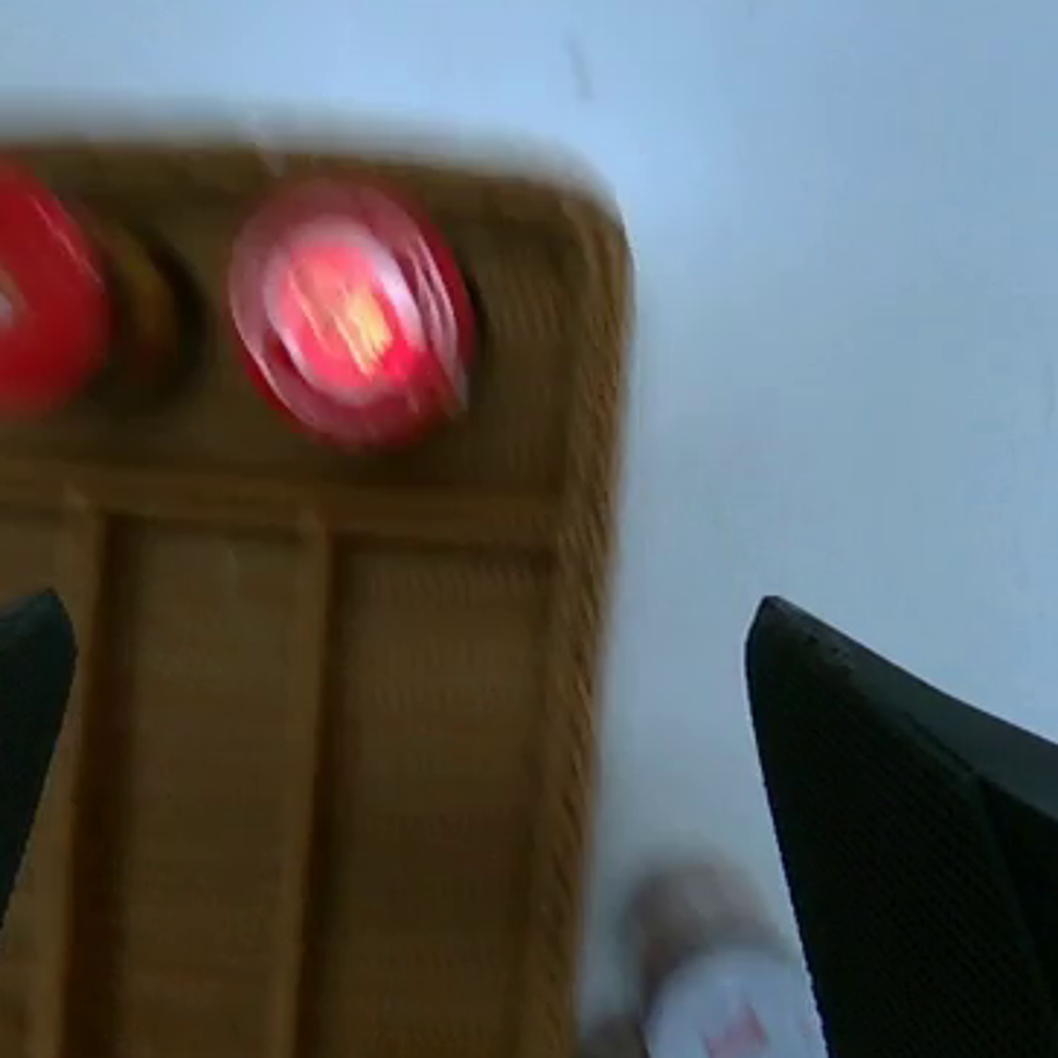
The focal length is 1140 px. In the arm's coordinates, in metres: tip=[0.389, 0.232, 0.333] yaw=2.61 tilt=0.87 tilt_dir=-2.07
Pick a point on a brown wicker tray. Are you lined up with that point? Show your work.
Brown wicker tray: pixel (289, 951)
Spot straight below the gripper: (470, 531)
Offset right in the image ≈ -0.065 m
Offset up in the image ≈ -0.154 m
Image right, in the arm's axes = (cos(yaw), sin(yaw)) = (cos(2.61), sin(2.61)) = (-0.862, 0.507)
Image up, in the arm's axes = (-sin(yaw), cos(yaw)) = (-0.507, -0.862)
Move = offset right × image right + offset up × image up = -0.065 × (-0.862, 0.507) + (-0.154) × (-0.507, -0.862) = (0.134, 0.100) m
New position = tip + move = (0.389, 0.232) + (0.134, 0.100) = (0.523, 0.332) m
Distance to move = √(0.134² + 0.100²) = 0.167 m
Lined up (within 0.02 m)? 0.167 ≥ 0.02, so no
